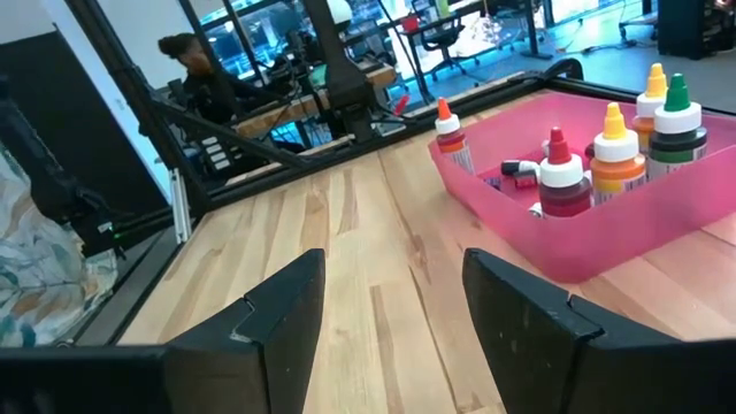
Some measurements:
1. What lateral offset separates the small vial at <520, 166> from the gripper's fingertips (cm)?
Right 16 centimetres.
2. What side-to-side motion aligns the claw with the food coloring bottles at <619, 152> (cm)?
Right 17 centimetres.
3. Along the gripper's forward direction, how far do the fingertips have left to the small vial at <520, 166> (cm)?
32 centimetres.
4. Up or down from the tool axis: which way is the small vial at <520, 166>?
Down.
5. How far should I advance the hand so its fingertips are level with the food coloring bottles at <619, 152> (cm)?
17 centimetres.
